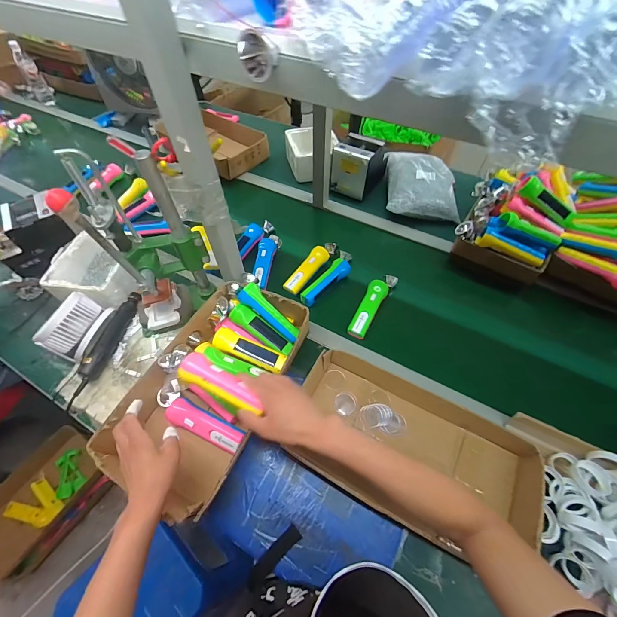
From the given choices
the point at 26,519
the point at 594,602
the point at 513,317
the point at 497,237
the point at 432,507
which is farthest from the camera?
the point at 26,519

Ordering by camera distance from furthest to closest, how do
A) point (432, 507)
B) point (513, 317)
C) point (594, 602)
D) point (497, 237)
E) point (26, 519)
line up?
1. point (26, 519)
2. point (513, 317)
3. point (497, 237)
4. point (594, 602)
5. point (432, 507)

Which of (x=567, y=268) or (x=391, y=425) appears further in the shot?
(x=567, y=268)

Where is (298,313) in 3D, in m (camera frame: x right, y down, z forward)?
(-0.022, 0.011, 0.668)

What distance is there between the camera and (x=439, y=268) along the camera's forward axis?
90.3 cm

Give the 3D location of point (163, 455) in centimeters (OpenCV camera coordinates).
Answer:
(-21.2, 21.4, 44.0)

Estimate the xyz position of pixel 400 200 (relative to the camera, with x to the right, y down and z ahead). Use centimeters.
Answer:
(27.0, -31.8, 88.9)

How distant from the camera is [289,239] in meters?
1.115

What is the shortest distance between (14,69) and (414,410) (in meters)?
2.215

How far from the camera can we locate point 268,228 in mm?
902

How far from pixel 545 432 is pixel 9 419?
5.932 feet

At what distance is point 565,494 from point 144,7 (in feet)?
3.038

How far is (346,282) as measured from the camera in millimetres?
793

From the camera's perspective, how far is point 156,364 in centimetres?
58.9

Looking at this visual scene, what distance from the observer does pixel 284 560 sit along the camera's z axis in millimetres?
500

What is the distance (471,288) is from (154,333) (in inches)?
34.25

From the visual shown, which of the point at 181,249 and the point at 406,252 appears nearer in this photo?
the point at 181,249

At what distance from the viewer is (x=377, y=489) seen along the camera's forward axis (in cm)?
42.7

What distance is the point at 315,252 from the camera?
2.647 ft

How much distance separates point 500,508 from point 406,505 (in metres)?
0.255

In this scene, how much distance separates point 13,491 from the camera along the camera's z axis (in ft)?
3.349

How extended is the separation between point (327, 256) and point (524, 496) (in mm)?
644

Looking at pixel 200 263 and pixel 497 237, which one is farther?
pixel 497 237
